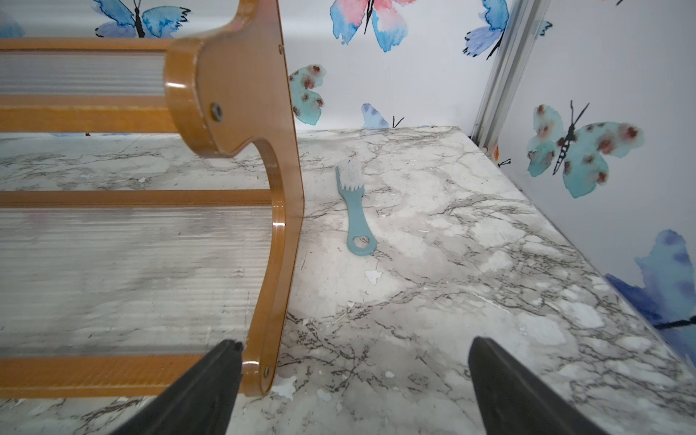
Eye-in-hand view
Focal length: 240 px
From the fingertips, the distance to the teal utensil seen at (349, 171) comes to 264 mm.
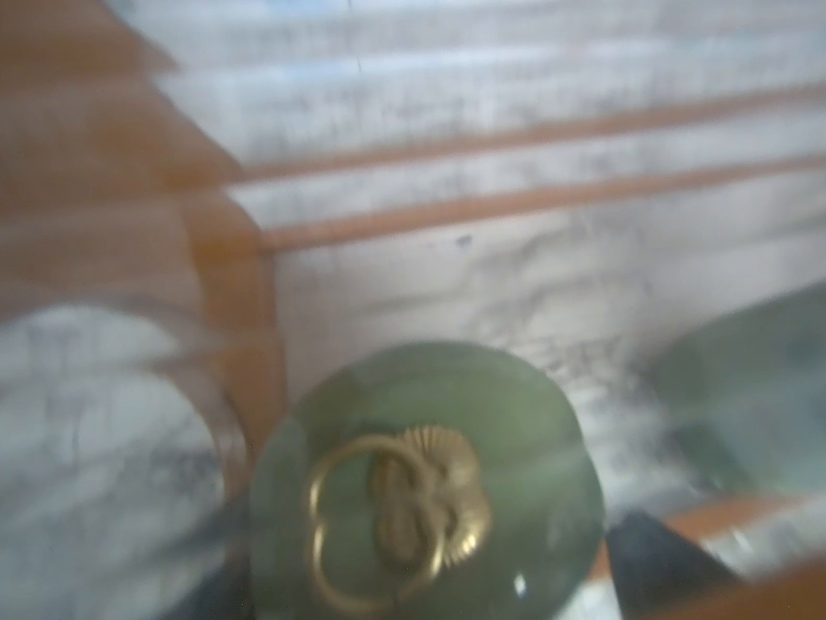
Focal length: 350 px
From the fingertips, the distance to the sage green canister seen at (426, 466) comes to 35 mm.
